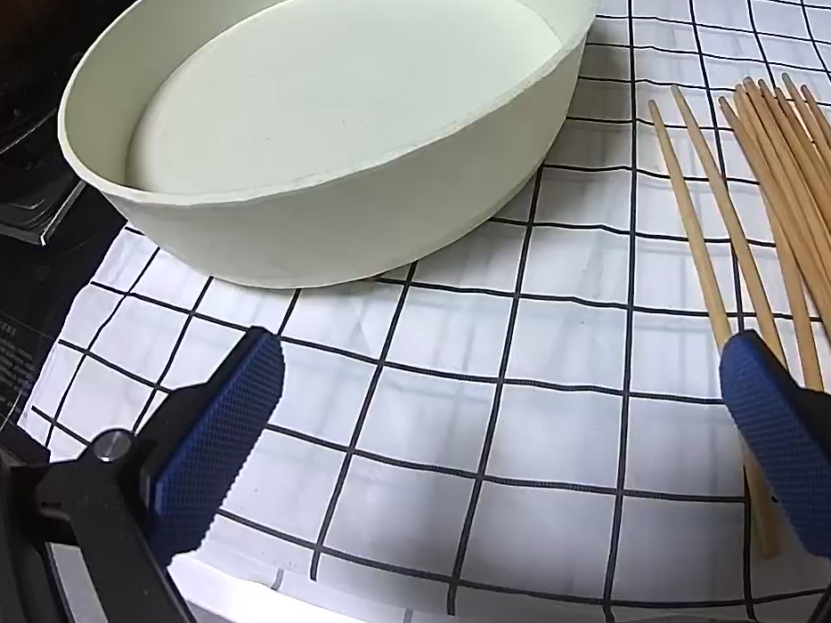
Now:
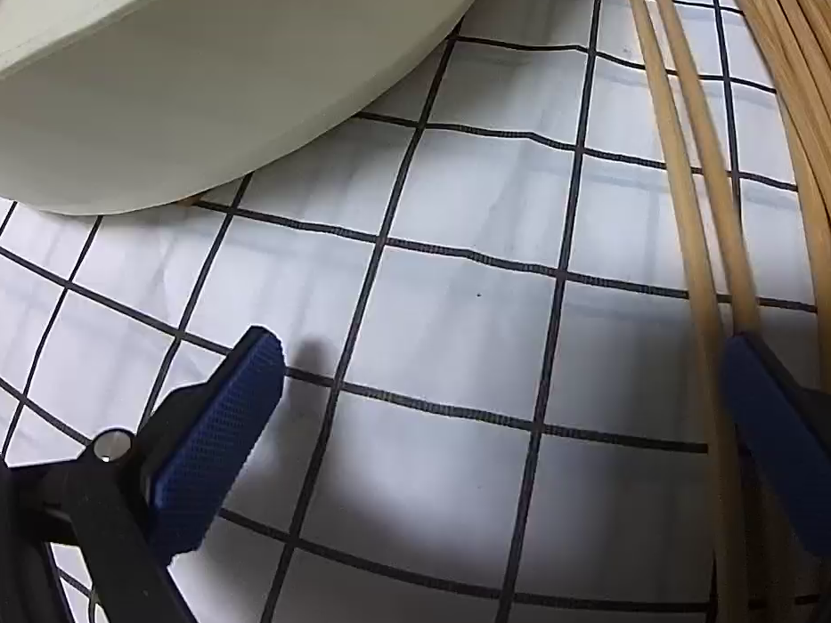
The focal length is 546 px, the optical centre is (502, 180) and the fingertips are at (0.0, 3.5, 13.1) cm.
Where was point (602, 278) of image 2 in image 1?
[654, 308]
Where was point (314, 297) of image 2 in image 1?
[477, 333]
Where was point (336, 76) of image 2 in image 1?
[478, 198]
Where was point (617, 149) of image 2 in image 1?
[657, 231]
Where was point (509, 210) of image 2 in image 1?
[594, 272]
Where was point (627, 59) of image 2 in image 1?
[657, 172]
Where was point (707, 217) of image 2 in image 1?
[717, 268]
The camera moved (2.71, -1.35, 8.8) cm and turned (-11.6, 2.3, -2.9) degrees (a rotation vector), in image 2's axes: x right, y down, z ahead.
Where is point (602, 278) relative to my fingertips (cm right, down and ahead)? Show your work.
Same point in image 1: (654, 308)
Lens distortion: too large to triangulate
Depth by eye ≈ 13.4 cm
Right of the camera = (x − centre x) × depth ÷ focal length = (602 − 502) × 13.4 ÷ 546 = 2.5 cm
Down from the camera = (y − centre y) × depth ÷ focal length = (278 − 180) × 13.4 ÷ 546 = 2.4 cm
From the fingertips = (right, down, depth) − fingertips = (2.5, 2.4, 13.4) − (0.0, 3.5, 13.1) = (2.5, -1.1, 0.3) cm
Would closing now pinch that exact spot? maybe
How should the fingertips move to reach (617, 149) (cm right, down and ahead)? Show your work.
Same point in image 1: (657, 231)
Lens distortion: too large to triangulate
Depth by eye ≈ 15.6 cm
Right of the camera = (x − centre x) × depth ÷ focal length = (617 − 502) × 15.6 ÷ 546 = 3.3 cm
Down from the camera = (y − centre y) × depth ÷ focal length = (149 − 180) × 15.6 ÷ 546 = -0.9 cm
From the fingertips = (right, down, depth) − fingertips = (3.3, -0.9, 15.6) − (0.0, 3.5, 13.1) = (3.3, -4.4, 2.5) cm
Would closing now pinch that exact spot? no
